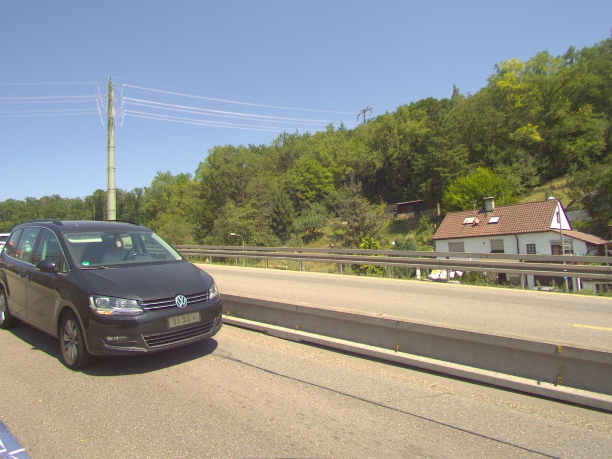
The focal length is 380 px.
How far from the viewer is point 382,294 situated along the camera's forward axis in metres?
9.46

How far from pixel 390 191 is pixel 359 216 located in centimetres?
4072

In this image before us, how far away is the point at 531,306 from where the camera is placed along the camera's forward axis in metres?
7.92

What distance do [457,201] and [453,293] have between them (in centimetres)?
4276

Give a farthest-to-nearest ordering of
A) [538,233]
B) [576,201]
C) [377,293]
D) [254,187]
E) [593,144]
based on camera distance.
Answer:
[254,187], [593,144], [576,201], [538,233], [377,293]

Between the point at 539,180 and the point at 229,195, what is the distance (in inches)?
2147

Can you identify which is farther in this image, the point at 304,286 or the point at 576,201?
the point at 576,201

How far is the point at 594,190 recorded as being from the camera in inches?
1702

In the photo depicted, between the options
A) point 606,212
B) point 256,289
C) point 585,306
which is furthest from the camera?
point 606,212

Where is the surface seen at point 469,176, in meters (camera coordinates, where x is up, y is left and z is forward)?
(7.38, -23.31, 55.57)

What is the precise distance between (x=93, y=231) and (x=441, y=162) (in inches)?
2237

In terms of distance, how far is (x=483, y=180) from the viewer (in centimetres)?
4888

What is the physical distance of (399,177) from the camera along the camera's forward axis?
242 ft

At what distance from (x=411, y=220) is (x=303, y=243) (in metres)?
19.6

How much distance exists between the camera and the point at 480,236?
38.2 meters

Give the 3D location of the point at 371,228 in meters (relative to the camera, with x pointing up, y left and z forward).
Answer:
(0.12, -6.66, 39.63)

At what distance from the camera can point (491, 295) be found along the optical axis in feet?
30.8

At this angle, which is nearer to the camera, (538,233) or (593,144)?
(538,233)

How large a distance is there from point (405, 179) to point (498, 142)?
1842 cm

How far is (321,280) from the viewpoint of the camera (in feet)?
40.2

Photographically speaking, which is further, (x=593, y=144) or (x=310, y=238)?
(x=310, y=238)

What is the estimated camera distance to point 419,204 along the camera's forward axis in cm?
6541

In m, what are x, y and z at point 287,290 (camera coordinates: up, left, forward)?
(-1.58, 0.49, 10.09)
